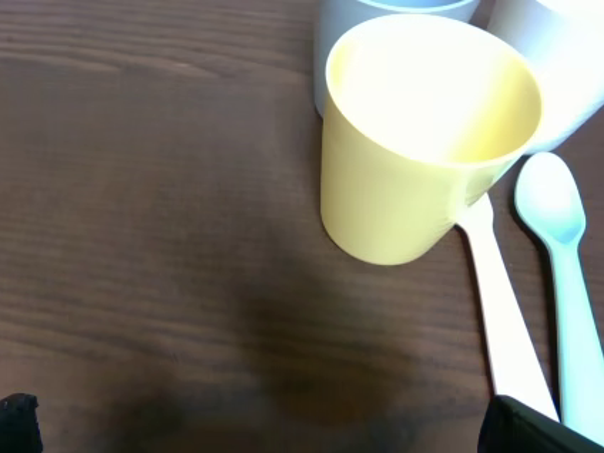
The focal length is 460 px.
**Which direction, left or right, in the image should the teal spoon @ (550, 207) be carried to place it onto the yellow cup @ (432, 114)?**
left

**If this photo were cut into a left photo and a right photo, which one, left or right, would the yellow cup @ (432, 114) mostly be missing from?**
left

